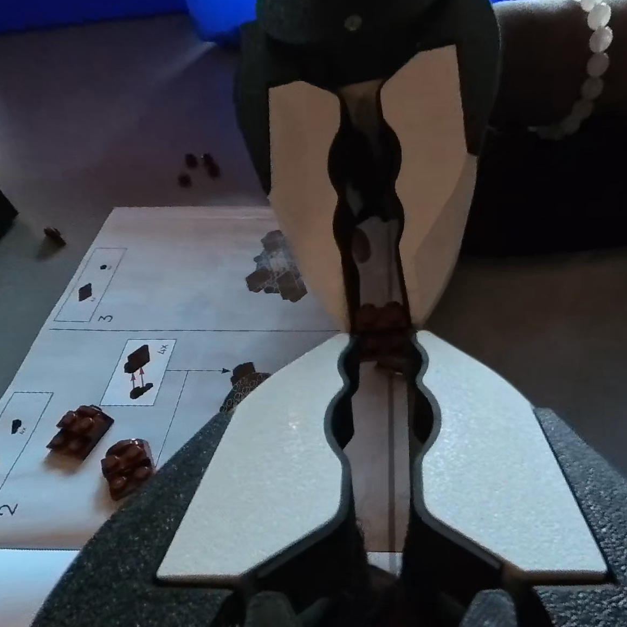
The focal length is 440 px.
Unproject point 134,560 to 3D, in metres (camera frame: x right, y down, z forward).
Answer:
(-0.027, 0.038, 0.067)

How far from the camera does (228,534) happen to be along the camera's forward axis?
6.9 centimetres

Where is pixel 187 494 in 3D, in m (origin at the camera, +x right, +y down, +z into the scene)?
(-0.021, 0.032, 0.077)

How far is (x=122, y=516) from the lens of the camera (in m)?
0.075

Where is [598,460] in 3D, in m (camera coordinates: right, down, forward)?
(0.053, 0.028, 0.071)

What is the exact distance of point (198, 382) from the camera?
0.661 ft

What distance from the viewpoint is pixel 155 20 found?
20.41 inches

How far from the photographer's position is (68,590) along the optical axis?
0.209 ft

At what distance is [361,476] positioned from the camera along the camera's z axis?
0.161 metres

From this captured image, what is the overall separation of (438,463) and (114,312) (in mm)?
203

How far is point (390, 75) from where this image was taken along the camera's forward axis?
0.562ft

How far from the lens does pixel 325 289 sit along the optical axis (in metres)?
0.143

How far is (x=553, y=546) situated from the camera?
58 mm
